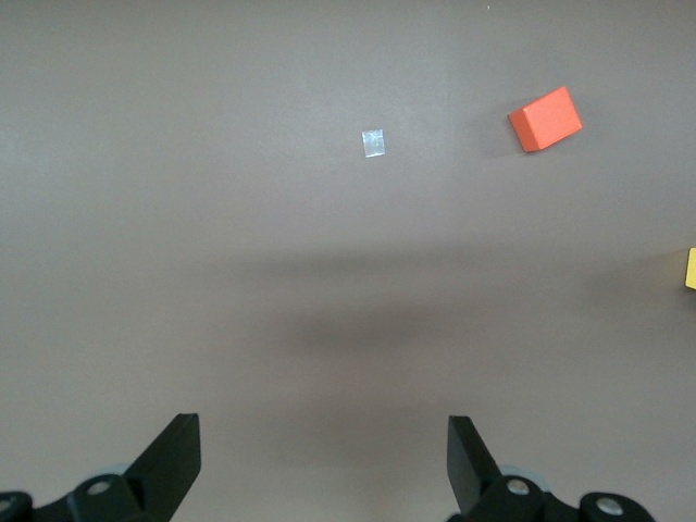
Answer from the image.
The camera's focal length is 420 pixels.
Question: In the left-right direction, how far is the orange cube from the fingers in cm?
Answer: right by 22.4 cm

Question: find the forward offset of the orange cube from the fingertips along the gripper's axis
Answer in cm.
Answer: approx. 30.6 cm

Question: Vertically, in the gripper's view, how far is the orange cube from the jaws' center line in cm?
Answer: up by 19.4 cm

